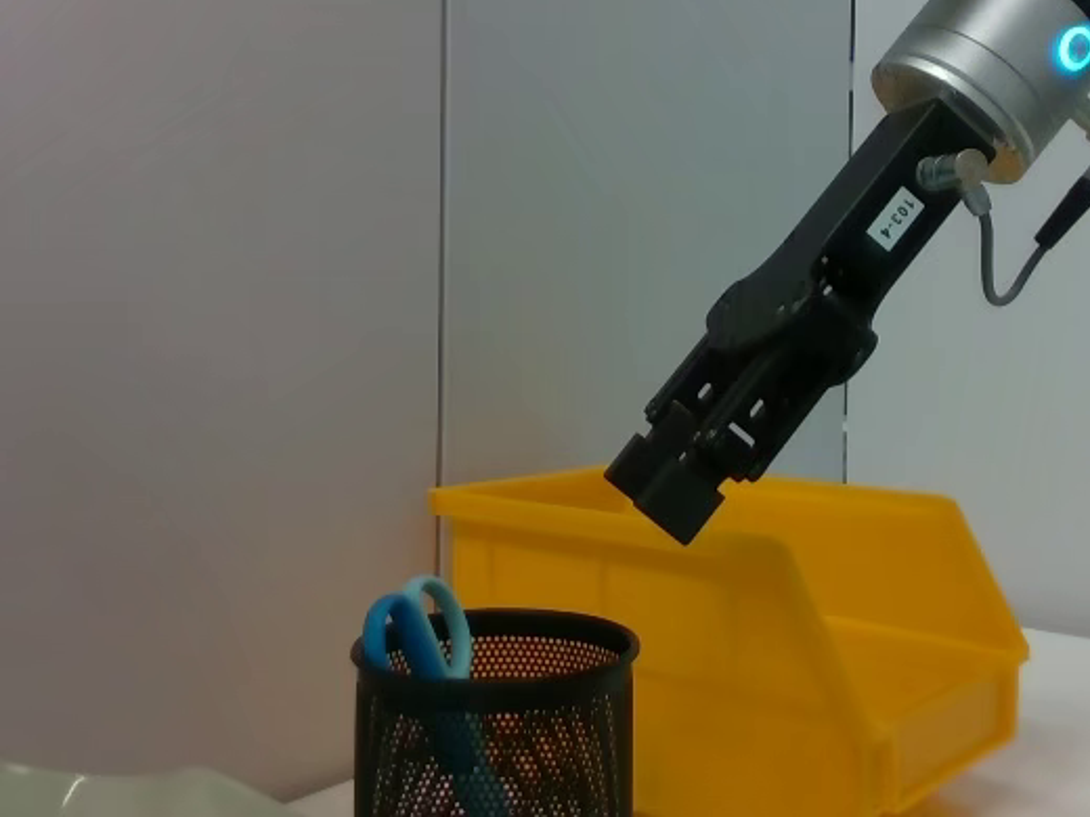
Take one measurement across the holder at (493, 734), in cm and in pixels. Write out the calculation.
Actual span ≈ 7.5 cm
Opposite edges: (357, 713), (631, 713)
Span in the image = 631 - 357 = 274 px
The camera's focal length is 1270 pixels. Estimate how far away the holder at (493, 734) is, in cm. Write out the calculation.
Depth = focal length × actual span / span in the image = 1270 × 7.5 / 274 = 34.8 cm
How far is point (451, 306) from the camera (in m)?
0.593
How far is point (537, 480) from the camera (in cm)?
60.3
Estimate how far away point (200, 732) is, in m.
0.494
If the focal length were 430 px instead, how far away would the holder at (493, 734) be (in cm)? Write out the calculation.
Depth = focal length × actual span / span in the image = 430 × 7.5 / 274 = 11.8 cm
